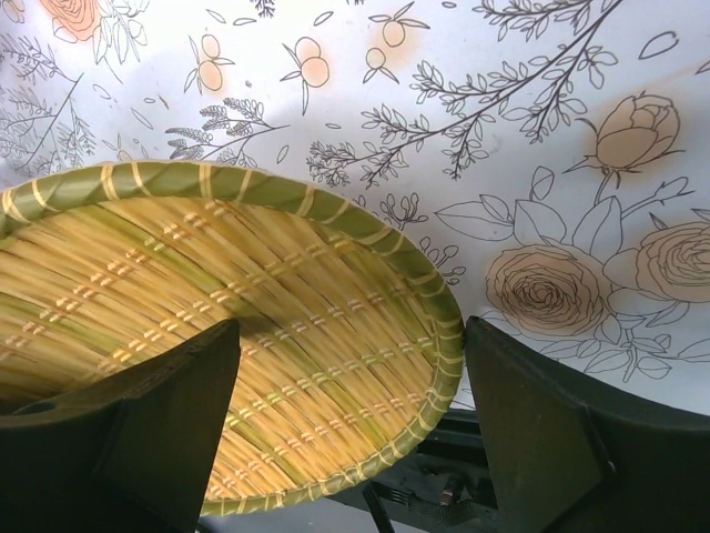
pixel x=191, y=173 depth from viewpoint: 99 mm
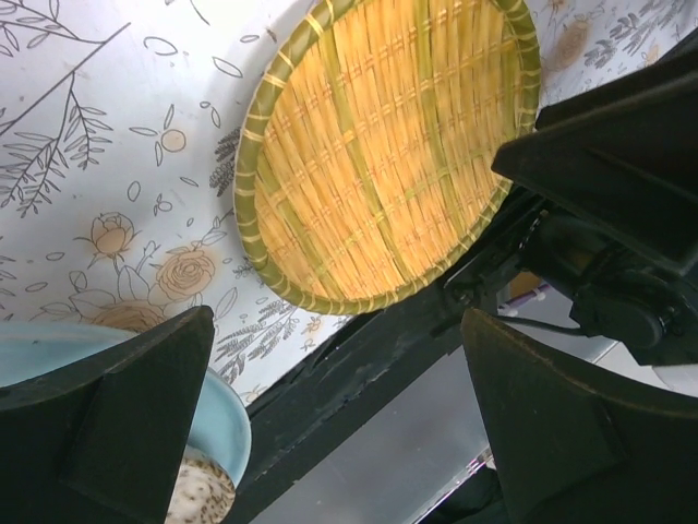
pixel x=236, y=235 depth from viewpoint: 208 mm
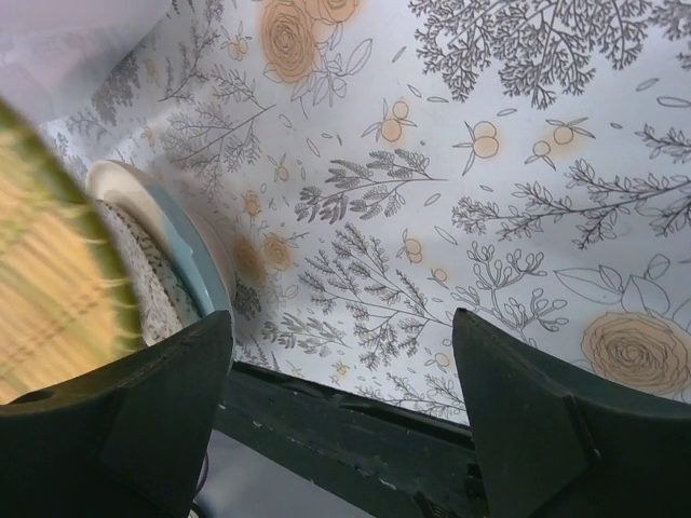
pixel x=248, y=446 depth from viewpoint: 518 mm
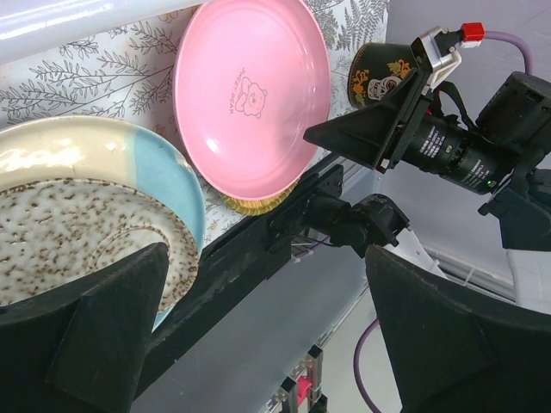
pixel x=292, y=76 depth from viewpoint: 364 mm
